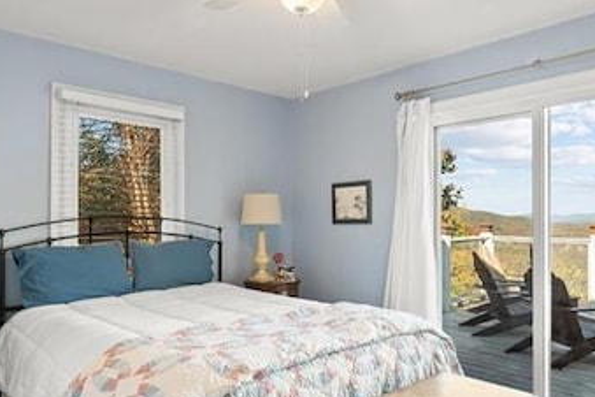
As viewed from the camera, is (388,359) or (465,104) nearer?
(388,359)

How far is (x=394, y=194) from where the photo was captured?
400 cm

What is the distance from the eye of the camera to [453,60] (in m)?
3.64

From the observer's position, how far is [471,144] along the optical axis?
363 centimetres

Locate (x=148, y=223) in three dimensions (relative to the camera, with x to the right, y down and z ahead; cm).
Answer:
(-118, 22, 394)

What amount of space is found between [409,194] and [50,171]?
258 centimetres

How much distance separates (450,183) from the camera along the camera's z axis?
3.73 metres

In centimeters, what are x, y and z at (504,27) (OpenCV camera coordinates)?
(135, -109, 318)

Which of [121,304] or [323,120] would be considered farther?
[323,120]

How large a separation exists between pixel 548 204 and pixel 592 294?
651 mm

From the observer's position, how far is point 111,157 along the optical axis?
382cm

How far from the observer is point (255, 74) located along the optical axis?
4242 mm

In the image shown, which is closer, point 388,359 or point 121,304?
point 388,359

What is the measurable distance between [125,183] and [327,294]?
2.01 metres

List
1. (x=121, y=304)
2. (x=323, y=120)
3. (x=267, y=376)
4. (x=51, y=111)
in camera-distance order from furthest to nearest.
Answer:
(x=323, y=120) > (x=51, y=111) > (x=121, y=304) > (x=267, y=376)

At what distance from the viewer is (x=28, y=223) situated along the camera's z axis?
10.9 ft

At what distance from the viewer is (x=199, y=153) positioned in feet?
14.0

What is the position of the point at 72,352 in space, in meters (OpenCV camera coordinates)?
(-0.98, 0.68, 2.14)

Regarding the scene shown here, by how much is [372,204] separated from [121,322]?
2364 mm

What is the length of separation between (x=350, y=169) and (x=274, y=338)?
100 inches

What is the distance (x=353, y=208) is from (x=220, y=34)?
1.82 metres

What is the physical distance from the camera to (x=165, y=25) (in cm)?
323

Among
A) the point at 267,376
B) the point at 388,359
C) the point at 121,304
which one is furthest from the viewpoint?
the point at 121,304
